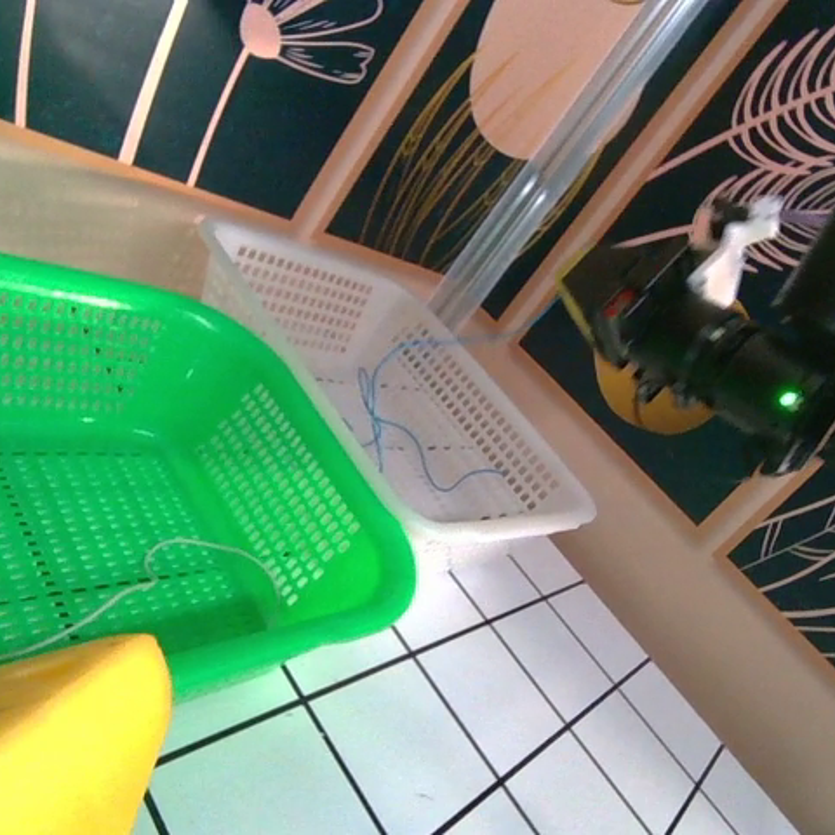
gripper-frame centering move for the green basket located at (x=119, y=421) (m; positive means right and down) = -0.251, 0.128
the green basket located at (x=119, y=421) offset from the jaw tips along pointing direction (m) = 0.333
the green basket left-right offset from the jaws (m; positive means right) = -0.251
